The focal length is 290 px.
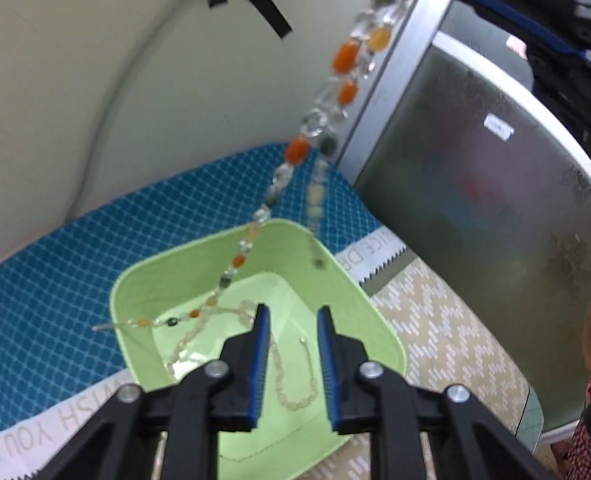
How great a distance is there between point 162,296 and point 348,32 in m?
0.355

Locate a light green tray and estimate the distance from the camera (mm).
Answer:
[376, 327], 208 mm

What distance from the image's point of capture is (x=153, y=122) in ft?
0.705

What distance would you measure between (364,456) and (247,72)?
1.199 feet

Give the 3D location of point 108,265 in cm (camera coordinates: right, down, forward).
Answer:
(-16.9, 2.2, 21.9)

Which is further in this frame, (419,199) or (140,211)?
(419,199)

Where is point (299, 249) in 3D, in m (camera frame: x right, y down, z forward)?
(0.004, 0.008, 0.243)

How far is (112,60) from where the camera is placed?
0.144 metres

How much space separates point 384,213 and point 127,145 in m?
0.393

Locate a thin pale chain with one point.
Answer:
(296, 405)

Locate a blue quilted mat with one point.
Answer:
(31, 280)

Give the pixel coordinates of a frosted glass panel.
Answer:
(497, 210)

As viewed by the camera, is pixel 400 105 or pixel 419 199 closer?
pixel 400 105

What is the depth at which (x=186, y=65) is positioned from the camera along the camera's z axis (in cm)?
19.4

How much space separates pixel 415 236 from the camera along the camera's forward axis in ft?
1.480

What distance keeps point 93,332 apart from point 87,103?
0.589 ft

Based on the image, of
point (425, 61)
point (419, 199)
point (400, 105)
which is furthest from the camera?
point (419, 199)

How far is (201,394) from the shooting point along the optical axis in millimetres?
68

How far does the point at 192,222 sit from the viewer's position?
0.897 feet

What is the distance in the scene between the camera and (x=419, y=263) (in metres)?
0.343

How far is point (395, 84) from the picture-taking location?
33.7 centimetres

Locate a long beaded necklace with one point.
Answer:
(346,54)
